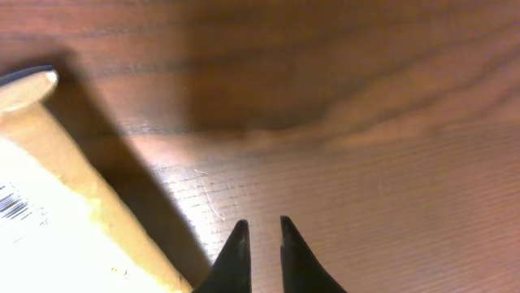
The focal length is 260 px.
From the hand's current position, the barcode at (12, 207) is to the left.
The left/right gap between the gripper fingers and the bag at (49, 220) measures 90 millimeters left.
